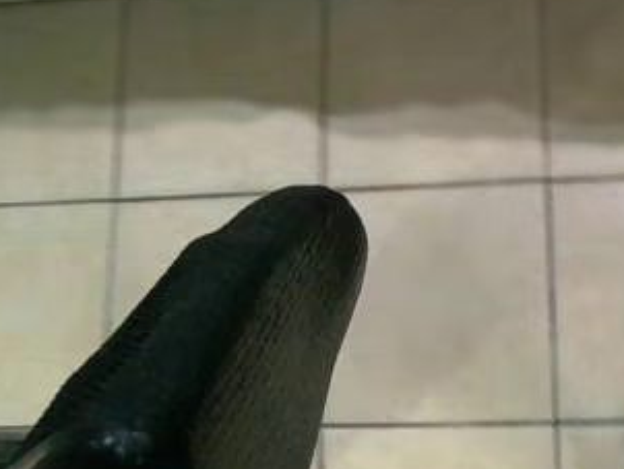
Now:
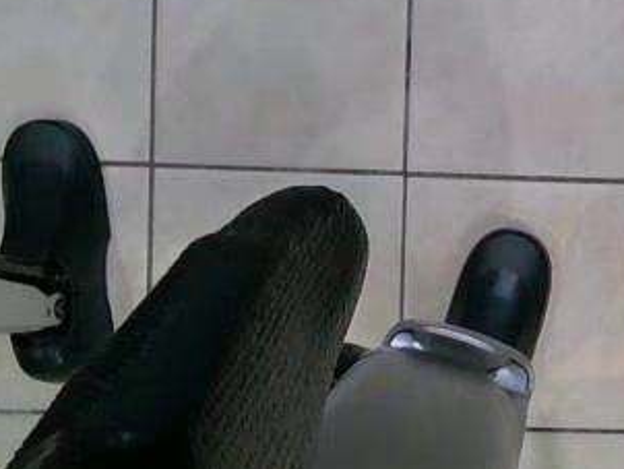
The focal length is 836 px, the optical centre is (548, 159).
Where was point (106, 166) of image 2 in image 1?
hidden
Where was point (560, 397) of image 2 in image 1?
out of view
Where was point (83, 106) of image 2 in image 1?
hidden
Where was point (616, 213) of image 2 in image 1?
out of view
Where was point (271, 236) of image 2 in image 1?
on the gripper
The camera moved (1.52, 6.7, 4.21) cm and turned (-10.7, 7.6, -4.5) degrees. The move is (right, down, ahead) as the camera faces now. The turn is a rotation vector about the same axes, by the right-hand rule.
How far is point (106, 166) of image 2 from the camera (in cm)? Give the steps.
In image 1: hidden, so can't triangulate
Depth ~ 62.8 cm
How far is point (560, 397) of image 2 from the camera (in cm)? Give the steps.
In image 1: out of view, so can't triangulate
Depth ~ 63.8 cm
